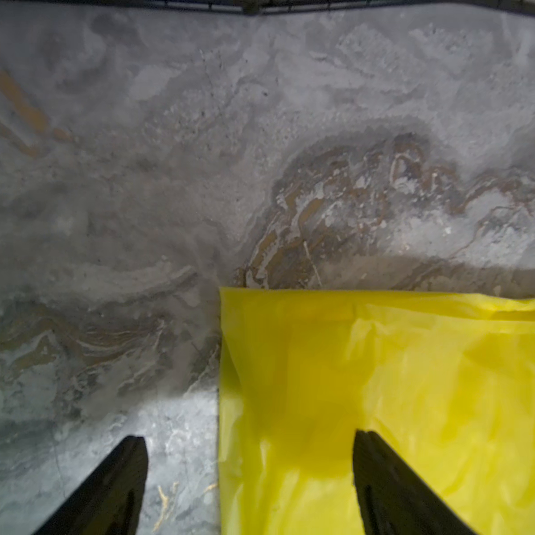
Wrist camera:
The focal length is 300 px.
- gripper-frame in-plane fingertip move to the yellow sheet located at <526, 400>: 130 mm right / 25 mm down
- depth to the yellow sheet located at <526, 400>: 141 mm
